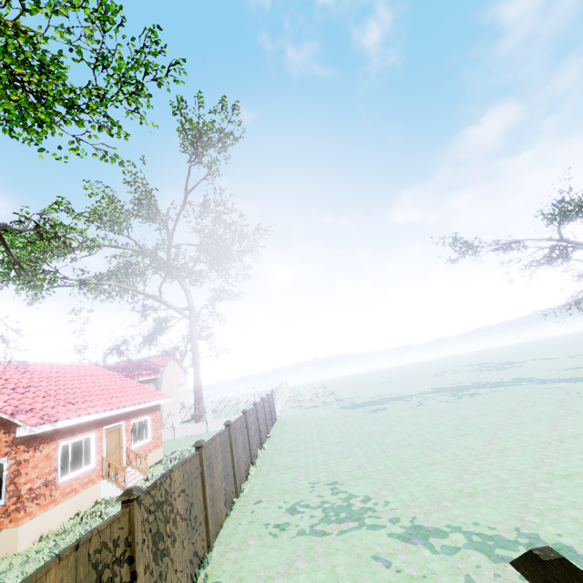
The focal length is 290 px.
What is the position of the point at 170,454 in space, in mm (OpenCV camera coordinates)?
(-8333, 11226, 20125)

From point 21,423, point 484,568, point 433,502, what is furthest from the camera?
point 21,423

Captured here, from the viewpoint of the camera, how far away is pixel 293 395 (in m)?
49.8

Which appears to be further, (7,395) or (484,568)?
(7,395)

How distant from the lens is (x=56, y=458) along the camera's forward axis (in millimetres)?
11148

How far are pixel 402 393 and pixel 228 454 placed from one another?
72.3 feet

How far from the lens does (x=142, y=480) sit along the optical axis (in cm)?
1461

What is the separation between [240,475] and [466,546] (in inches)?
321

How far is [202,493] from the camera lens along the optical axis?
764cm

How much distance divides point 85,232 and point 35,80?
8.72 m

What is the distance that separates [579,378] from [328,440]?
1902cm

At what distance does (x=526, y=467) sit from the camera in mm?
8625

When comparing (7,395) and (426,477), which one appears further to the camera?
(7,395)

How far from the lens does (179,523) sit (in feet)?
20.3

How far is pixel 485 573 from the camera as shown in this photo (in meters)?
5.09

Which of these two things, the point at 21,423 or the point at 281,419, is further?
the point at 281,419

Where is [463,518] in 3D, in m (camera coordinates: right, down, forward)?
(3.98, 5.27, 6.76)

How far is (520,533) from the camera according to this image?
5.92m

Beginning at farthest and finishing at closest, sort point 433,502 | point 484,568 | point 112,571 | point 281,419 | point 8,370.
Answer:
point 281,419 → point 8,370 → point 433,502 → point 484,568 → point 112,571

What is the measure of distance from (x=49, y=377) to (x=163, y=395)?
6457 millimetres

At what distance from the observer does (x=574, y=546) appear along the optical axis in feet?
17.5

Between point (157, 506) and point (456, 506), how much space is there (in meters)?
7.06

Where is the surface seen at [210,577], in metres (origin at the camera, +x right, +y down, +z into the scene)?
(-1.75, 6.23, 6.34)
